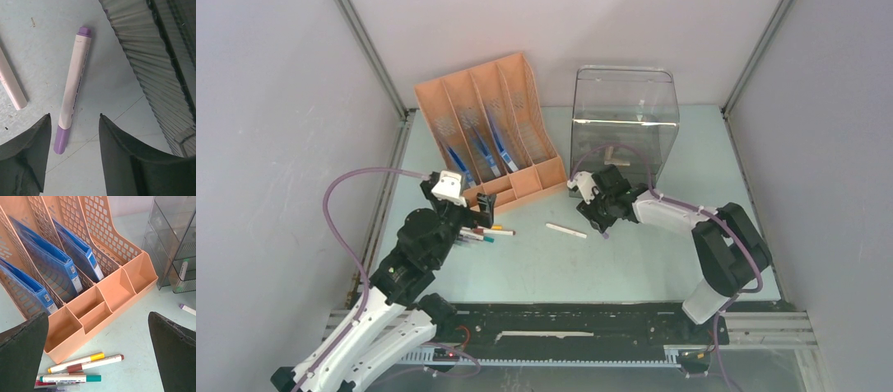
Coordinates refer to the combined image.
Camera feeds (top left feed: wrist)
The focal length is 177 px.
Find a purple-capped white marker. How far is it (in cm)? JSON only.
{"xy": [71, 97], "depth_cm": 16.7}
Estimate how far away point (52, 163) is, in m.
0.195
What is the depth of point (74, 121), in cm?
17.9
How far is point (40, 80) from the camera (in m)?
0.162
